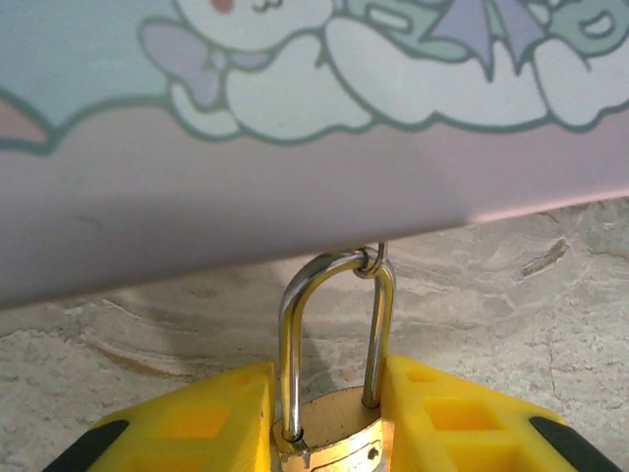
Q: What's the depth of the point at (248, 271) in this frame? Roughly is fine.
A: 4 inches
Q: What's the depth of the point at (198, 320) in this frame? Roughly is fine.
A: 4 inches
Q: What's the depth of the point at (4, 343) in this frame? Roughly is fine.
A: 3 inches
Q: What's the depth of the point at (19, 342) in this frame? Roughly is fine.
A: 3 inches
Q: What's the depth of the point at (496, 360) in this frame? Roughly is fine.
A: 5 inches
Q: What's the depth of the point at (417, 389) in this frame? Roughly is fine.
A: 3 inches
